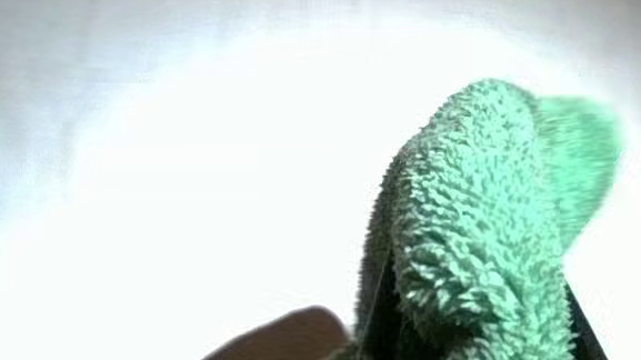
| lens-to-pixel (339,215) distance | 40.9 cm |
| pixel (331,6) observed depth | 47.2 cm |
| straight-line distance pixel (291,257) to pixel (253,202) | 3.6 cm |
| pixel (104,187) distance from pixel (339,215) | 12.3 cm |
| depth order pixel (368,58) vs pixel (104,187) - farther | Pixel (368,58) |
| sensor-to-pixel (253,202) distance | 39.7 cm |
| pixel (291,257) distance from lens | 39.0 cm |
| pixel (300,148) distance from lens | 42.1 cm |
